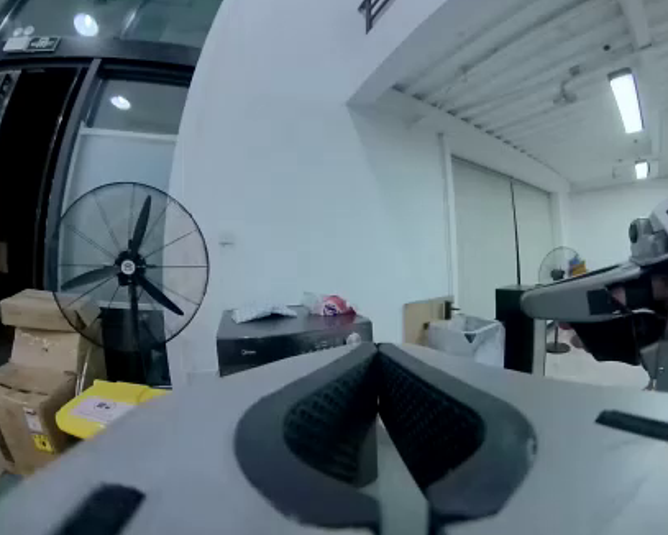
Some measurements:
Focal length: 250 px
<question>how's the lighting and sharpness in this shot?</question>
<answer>it's lit by bright ceiling lights with a cool tint, and the image is a bit soft.</answer>
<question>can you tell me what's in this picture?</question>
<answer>a gripper's dark fingers are over a pale tabletop in a white-walled room with a big black fan, cardboard boxes, a yellow container and part of a robot arm on the right.</answer>
<question>How far does the point seen at [289, 342] sit from the surface at [601, 237] (m)?</question>
<answer>It's about 5.68 metres.</answer>
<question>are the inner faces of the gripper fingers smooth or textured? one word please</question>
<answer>textured</answer>
<question>Give me the depth of the surface at [358, 112]. In m, please.</question>
<answer>1.84 metres from the camera.</answer>
<question>Depth reading at the point seen at [289, 342] (m)?</question>
<answer>0.91 metres or so.</answer>
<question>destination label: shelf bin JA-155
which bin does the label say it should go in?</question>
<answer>bin JA-155</answer>
